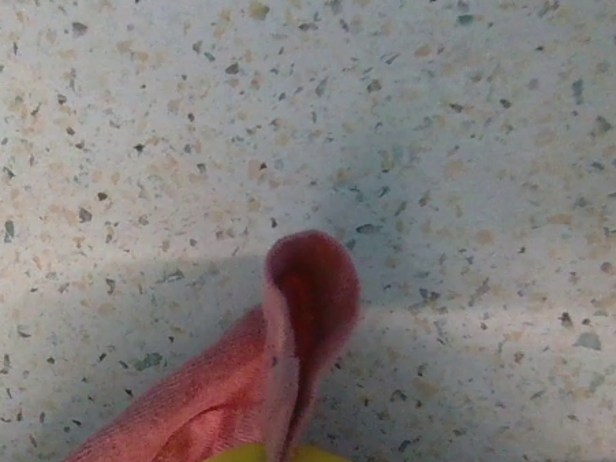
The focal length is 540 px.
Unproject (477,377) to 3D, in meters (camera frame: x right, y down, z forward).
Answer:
(0.038, 0.033, 0.122)

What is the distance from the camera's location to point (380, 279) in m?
0.121

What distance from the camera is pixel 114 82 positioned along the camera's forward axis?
120 mm

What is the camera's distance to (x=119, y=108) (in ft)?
0.395

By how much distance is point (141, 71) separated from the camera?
11.9 centimetres

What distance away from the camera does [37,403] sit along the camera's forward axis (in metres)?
0.129

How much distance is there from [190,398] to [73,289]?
39 millimetres

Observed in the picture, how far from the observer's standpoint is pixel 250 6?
117 mm

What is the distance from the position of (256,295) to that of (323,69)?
5.2 centimetres

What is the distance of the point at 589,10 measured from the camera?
0.113 meters

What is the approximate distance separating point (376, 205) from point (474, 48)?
0.037 metres

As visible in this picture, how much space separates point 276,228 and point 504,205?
49 millimetres

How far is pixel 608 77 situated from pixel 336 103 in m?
0.054

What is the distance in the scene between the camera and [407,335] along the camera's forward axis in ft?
0.399

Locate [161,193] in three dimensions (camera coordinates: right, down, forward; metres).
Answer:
(-0.034, -0.009, 0.122)

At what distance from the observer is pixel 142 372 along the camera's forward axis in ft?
0.415

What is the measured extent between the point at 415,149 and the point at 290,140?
27 millimetres

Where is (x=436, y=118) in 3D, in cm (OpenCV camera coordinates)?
(2.7, -2.3, 11.7)
